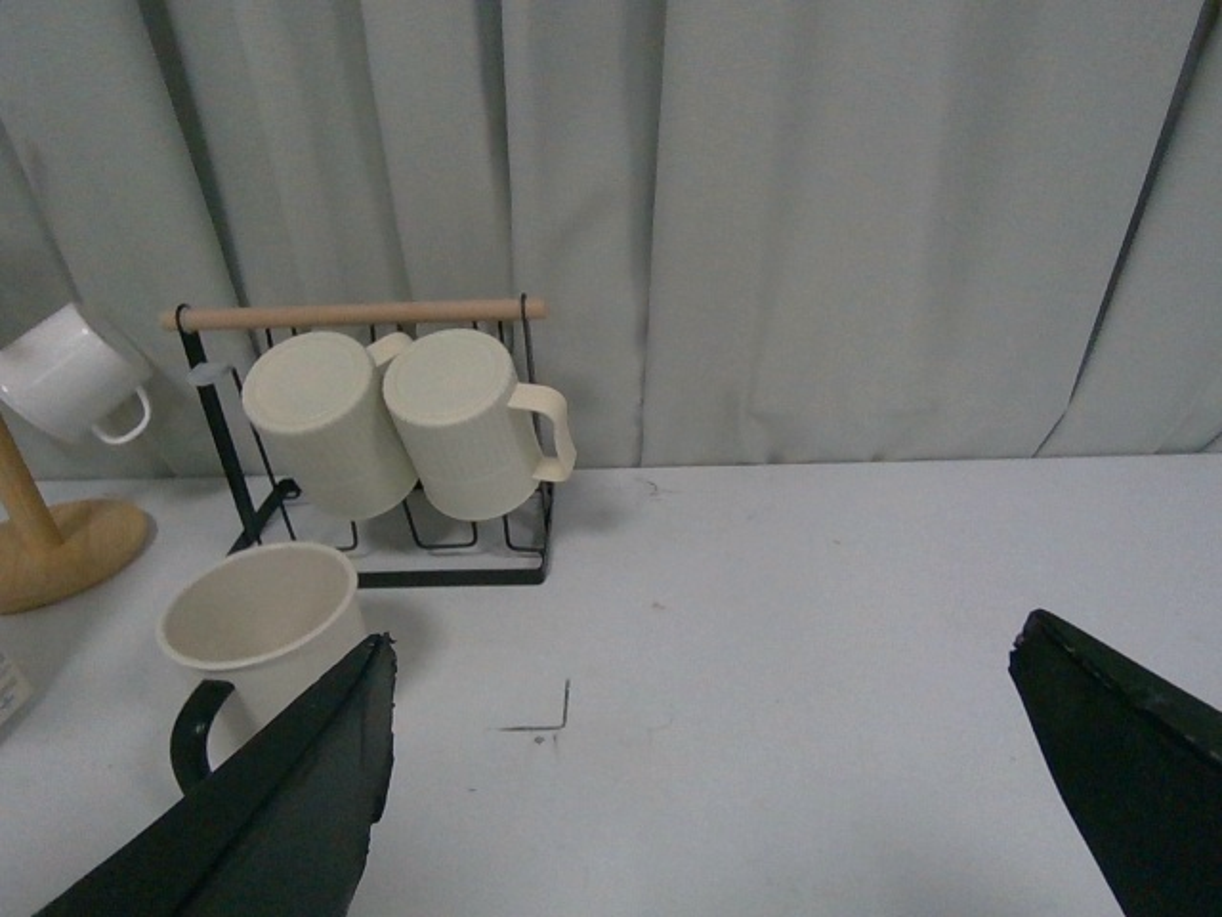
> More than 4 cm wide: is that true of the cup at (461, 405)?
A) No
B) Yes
B)
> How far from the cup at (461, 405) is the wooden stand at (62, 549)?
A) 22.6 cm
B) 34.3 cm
B)
